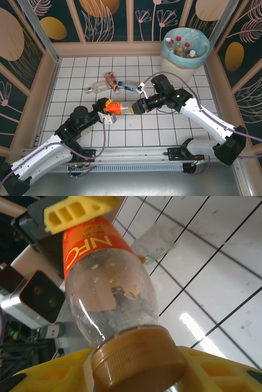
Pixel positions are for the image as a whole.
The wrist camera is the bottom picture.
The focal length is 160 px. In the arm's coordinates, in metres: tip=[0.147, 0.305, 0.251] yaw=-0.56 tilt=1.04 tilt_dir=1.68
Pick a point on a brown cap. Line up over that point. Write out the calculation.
Brown cap: pixel (137, 357)
Spot straight below the gripper: (245, 345)
Offset right in the image ~ 0.022 m (measured in the arm's xy plane; from this camera angle, the point appears left of the landing spot)
Offset up in the image ~ 0.002 m
Image right, in the arm's axes = (cos(yaw), sin(yaw)) = (cos(-0.56), sin(-0.56)) = (0.847, -0.531)
Image up, in the arm's axes = (-sin(yaw), cos(yaw)) = (0.531, 0.847)
Move = offset right * image right + offset up * image up = 0.022 * (0.847, -0.531) + 0.002 * (0.531, 0.847) = (0.020, -0.010) m
Goal = tip + move = (0.147, 0.305) + (0.020, -0.010) = (0.167, 0.295) m
Length of the move = sqrt(0.020**2 + (-0.010)**2) = 0.022 m
Lined up to begin with (within 0.02 m)? 0.022 >= 0.02, so no
